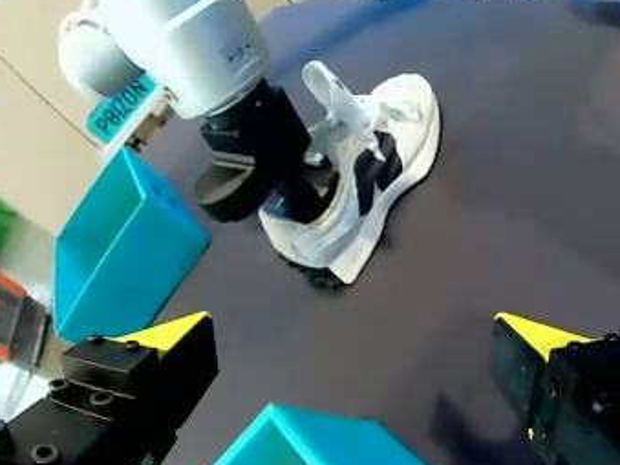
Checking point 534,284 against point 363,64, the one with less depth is point 534,284.
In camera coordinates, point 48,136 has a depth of 213.0 cm.
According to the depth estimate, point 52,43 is 179.8 cm from the camera.
